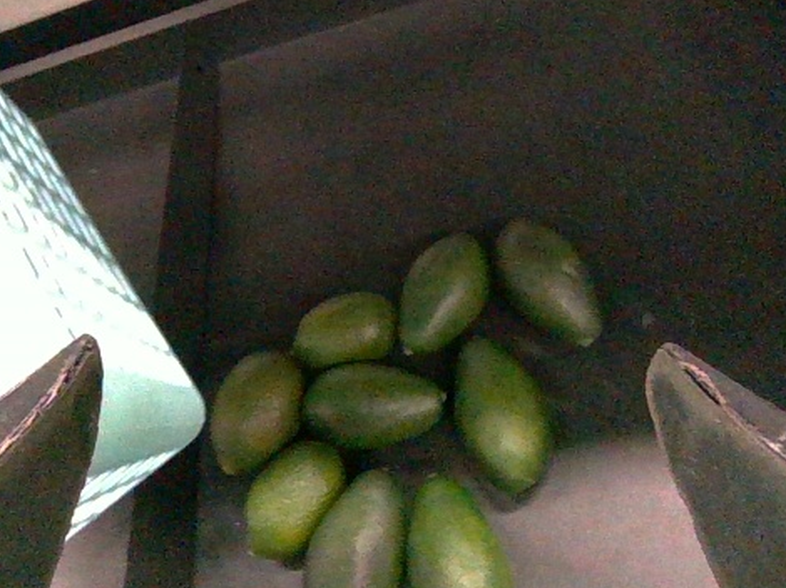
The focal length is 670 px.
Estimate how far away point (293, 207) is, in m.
0.625
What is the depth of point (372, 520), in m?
0.403
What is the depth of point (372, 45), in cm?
71.6
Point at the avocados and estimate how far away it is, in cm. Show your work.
Pixel: (368, 401)
Endpoints: (305, 405), (444, 405)
Size in pixels = 444 - 305 = 139 px
Real size ~ 9.6 cm
Depth = focal length * real size / size in pixels = 670 * 9.6 / 139 = 46.3 cm
